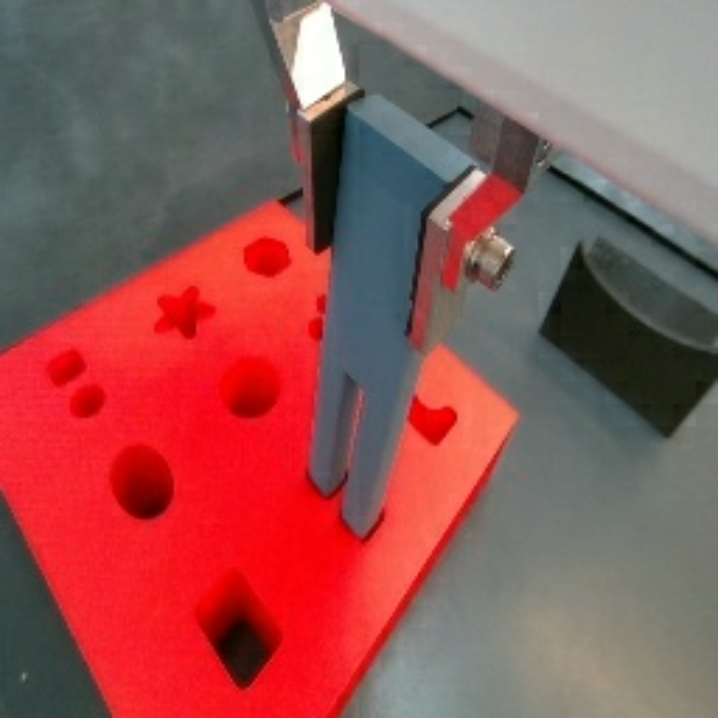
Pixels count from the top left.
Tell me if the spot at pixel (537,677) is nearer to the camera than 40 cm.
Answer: Yes
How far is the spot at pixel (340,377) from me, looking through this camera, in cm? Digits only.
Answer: 17.7
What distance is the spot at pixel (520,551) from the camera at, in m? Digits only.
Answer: 0.276
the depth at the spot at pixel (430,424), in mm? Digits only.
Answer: 271
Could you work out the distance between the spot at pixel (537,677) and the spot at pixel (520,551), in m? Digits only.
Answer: 0.056
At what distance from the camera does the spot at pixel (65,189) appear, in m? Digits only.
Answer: 0.325
